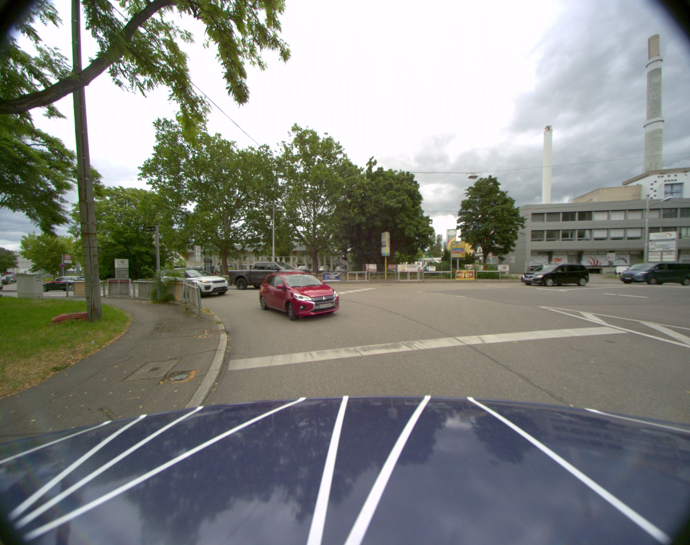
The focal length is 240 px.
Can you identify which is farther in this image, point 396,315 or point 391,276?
point 391,276

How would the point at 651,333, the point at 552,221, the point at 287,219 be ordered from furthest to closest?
the point at 552,221 > the point at 287,219 > the point at 651,333

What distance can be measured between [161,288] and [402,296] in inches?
446

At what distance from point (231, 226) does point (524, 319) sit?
37.5m

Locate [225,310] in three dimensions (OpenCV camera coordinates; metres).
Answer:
(-5.12, 1.50, 10.29)

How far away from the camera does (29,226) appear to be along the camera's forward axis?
938 centimetres

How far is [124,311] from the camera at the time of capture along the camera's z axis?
9.42 m

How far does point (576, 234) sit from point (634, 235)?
349 inches

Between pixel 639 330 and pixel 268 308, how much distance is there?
1065 cm

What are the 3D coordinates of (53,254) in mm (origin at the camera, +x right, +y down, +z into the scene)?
(-41841, -2967, 34618)

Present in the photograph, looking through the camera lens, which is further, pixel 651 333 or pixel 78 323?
pixel 78 323

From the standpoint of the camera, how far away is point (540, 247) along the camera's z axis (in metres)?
43.7

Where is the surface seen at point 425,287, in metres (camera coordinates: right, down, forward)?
(5.85, 0.88, 17.87)

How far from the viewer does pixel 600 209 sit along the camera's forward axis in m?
42.1

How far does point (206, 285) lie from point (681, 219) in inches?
2743

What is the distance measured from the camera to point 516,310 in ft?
28.4

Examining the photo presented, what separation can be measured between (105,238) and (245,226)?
624 inches

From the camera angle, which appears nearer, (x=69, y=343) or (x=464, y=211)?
(x=69, y=343)

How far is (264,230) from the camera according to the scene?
30.9 meters

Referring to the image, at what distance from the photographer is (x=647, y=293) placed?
13958 millimetres

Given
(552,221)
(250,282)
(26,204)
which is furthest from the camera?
(552,221)

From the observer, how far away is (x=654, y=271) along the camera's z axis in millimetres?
21024

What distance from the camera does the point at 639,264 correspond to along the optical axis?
2967 centimetres
